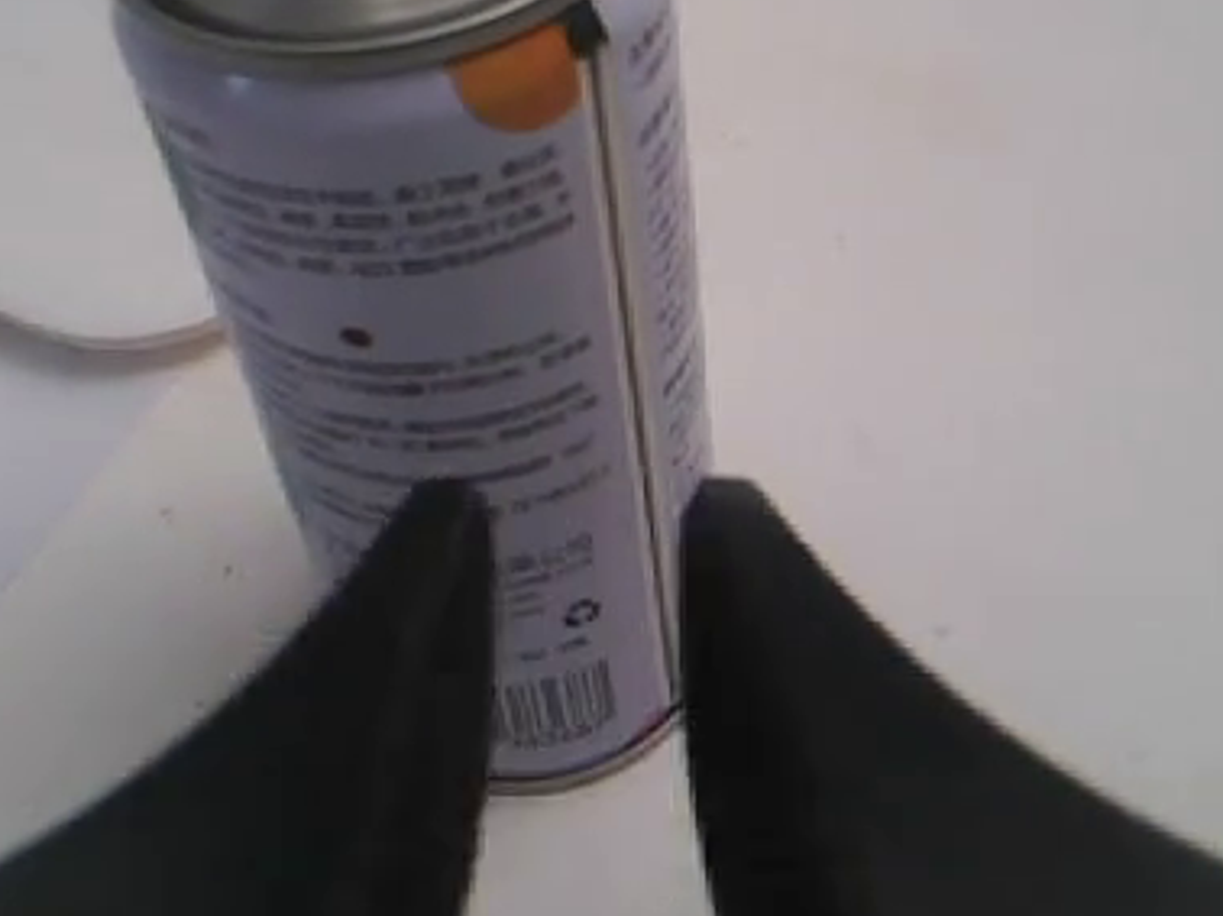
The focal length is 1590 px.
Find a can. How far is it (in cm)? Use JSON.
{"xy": [402, 179], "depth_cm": 15.4}
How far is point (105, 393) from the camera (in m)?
0.309
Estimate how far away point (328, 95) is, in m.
0.150
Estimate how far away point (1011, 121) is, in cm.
35.3
